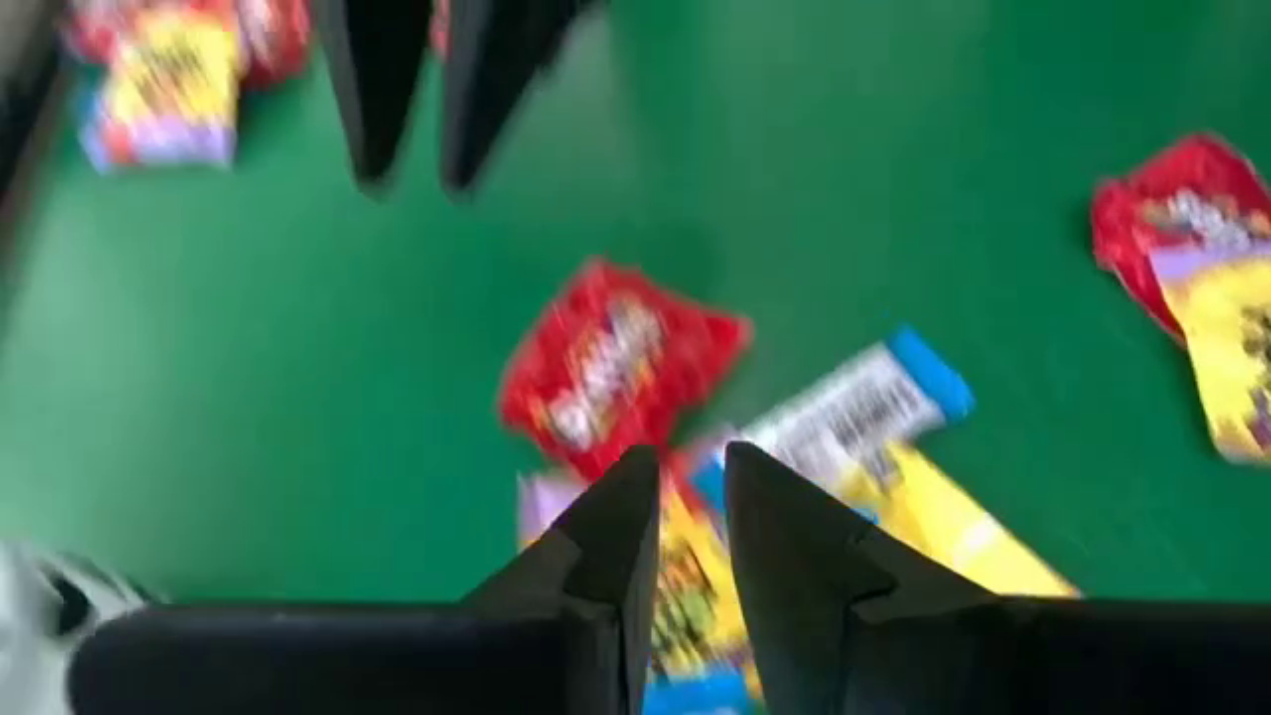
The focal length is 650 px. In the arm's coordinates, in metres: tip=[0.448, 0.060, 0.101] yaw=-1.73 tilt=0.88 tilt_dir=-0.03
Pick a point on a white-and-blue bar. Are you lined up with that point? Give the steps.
White-and-blue bar: pixel (845, 414)
Spot straight below the gripper: (728, 591)
Offset right in the image ≈ 0.041 m
Offset up in the image ≈ 0.052 m
Image right, in the arm's axes = (cos(yaw), sin(yaw)) = (cos(-1.73), sin(-1.73)) = (-0.159, -0.987)
Image up, in the arm's axes = (-sin(yaw), cos(yaw)) = (0.987, -0.159)
Move = offset right * image right + offset up * image up = 0.041 * (-0.159, -0.987) + 0.052 * (0.987, -0.159) = (0.045, -0.049) m
Goal = tip + move = (0.448, 0.060) + (0.045, -0.049) = (0.493, 0.011) m
Length of the move = sqrt(0.045^2 + (-0.049)^2) = 0.067 m
Lined up (within 0.02 m)? 0.067 >= 0.02, so no
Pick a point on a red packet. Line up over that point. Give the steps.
Red packet: pixel (618, 366)
Spot straight below the gripper: (728, 591)
Offset right in the image ≈ -0.033 m
Offset up in the image ≈ 0.075 m
Image right, in the arm's axes = (cos(yaw), sin(yaw)) = (cos(-1.73), sin(-1.73)) = (-0.159, -0.987)
Image up, in the arm's axes = (-sin(yaw), cos(yaw)) = (0.987, -0.159)
Move = offset right * image right + offset up * image up = -0.033 * (-0.159, -0.987) + 0.075 * (0.987, -0.159) = (0.079, 0.021) m
Goal = tip + move = (0.448, 0.060) + (0.079, 0.021) = (0.527, 0.081) m
Length of the move = sqrt(0.079^2 + 0.021^2) = 0.082 m
Lined up before moving (within 0.02 m)? 0.082 >= 0.02, so no
